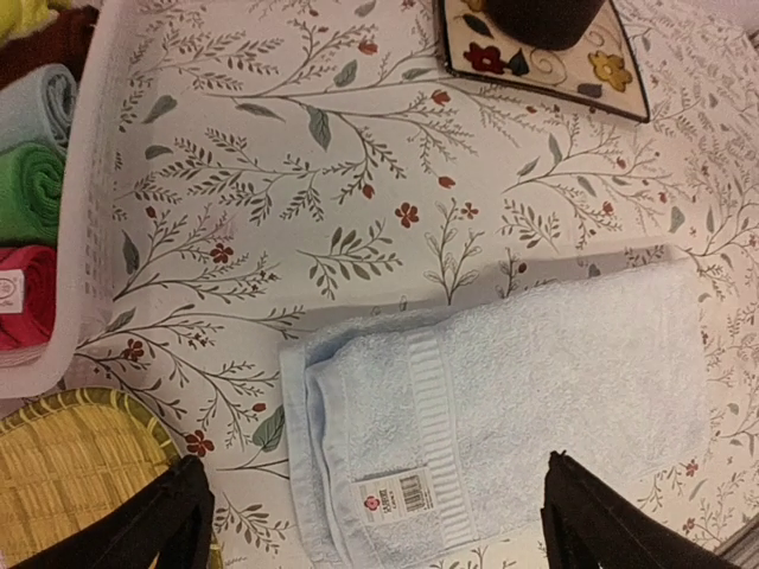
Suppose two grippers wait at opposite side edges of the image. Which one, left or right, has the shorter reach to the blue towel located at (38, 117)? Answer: Left
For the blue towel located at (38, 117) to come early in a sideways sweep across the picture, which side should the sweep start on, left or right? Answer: Left
